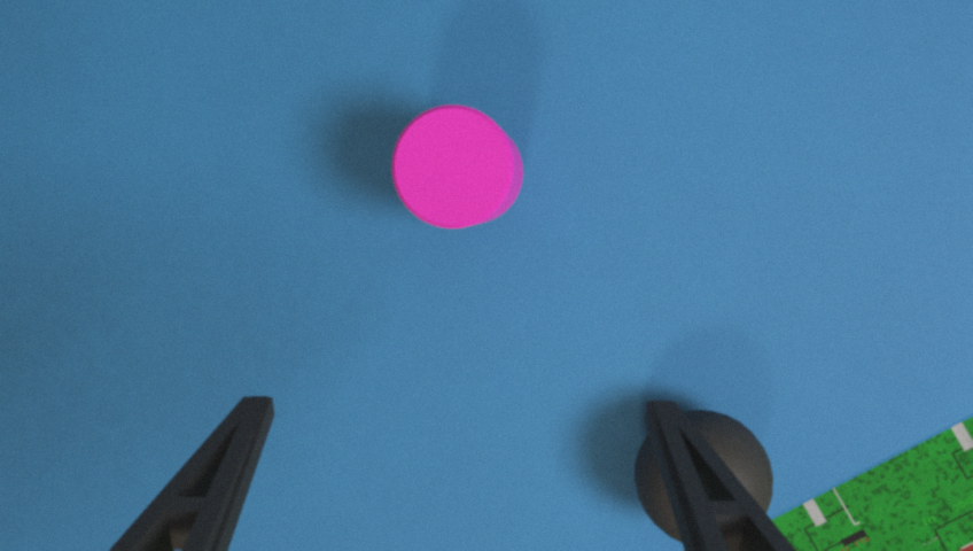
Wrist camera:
Depth aside, aligning with the cylinder needs a move of 0.2 cm to the left and 0.8 cm up.
The z-distance from the camera to the cylinder is 22.8 cm.
The gripper is lined up with the spot at column 351, row 533 once it moves 4.3 cm to the left and 13.3 cm down.
Depth-wise, along the approach, the spot at column 351, row 533 lies in front of the fingers by 10.0 cm.
From the fingertips, the distance to the spot at column 193, row 191 comes to 18.4 cm.
The forward distance from the fingertips along the gripper's axis to the spot at column 811, row 54 is 14.7 cm.
I need to move sideways to line up with the spot at column 811, row 54, and the move is 11.3 cm to the right.
